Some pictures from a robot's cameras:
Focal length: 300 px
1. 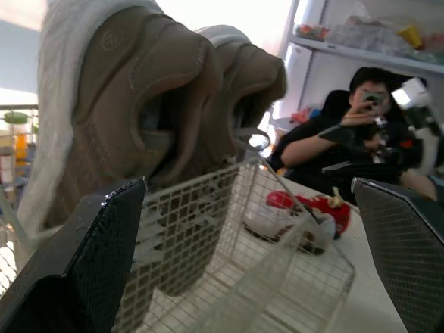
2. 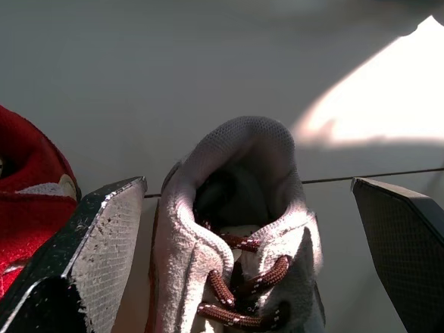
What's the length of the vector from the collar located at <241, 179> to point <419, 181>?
About 154 millimeters.
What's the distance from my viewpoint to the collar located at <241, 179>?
About 128 millimeters.
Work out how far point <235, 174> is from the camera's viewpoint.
About 128 millimeters.
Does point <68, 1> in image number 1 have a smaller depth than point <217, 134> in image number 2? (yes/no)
No.
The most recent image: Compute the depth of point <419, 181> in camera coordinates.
About 208 millimeters.
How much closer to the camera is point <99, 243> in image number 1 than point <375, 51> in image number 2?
211 millimeters.
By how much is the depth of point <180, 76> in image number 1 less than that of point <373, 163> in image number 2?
49 millimeters.
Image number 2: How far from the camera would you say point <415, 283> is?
About 69 millimeters.
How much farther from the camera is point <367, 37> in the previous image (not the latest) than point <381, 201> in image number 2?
1280 millimeters.
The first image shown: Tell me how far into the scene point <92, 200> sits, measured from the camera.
About 75 millimeters.
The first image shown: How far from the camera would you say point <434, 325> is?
About 63 millimeters.
